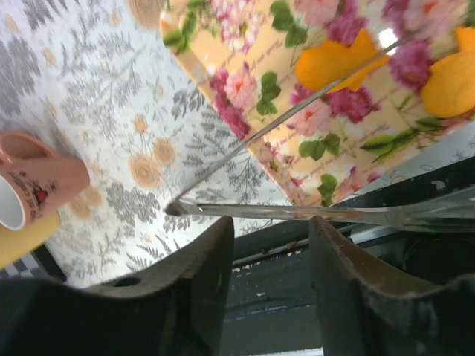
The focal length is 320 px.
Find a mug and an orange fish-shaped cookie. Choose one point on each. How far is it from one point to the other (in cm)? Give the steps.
Mug: pixel (27, 186), depth: about 32.6 cm
Orange fish-shaped cookie: pixel (465, 73), depth: about 20.0 cm
Difference across the image: about 38.0 cm
Depth difference = 32.6 - 20.0 = 12.6 cm
Total distance = sqrt(difference across the image^2 + depth difference^2) = sqrt(38.0^2 + 12.6^2) = 40.0 cm
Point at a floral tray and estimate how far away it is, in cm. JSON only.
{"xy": [236, 40], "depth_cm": 25.9}
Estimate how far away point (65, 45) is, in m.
0.34
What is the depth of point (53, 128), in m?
0.39
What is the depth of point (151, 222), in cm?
38.9
